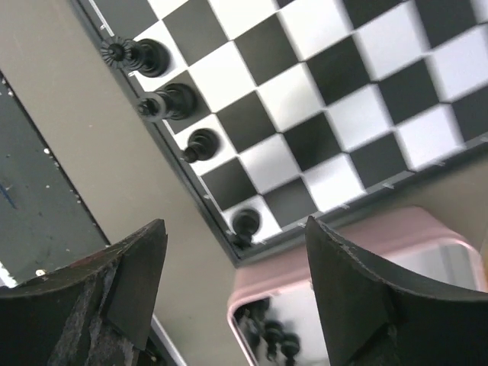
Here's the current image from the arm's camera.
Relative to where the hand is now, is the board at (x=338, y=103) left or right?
right
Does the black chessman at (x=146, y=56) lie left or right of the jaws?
left
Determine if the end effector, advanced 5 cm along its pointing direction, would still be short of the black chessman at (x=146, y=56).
yes
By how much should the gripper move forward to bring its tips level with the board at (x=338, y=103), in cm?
roughly 9.7 cm
